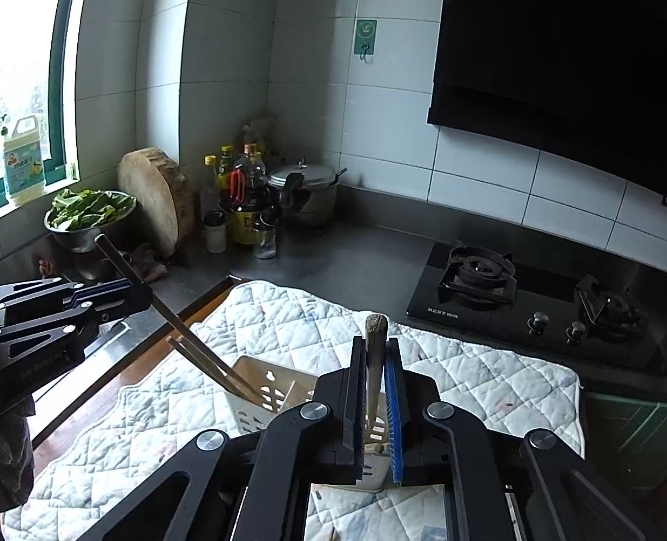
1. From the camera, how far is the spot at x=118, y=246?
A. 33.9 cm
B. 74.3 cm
B
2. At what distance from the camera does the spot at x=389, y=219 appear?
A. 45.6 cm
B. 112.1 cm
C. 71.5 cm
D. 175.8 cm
B
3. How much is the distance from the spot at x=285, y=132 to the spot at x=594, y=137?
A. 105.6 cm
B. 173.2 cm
A
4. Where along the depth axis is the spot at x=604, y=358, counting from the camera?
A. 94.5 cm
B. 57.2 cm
B
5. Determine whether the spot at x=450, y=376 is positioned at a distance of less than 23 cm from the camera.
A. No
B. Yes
A
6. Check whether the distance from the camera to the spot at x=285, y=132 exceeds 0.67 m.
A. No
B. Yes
B
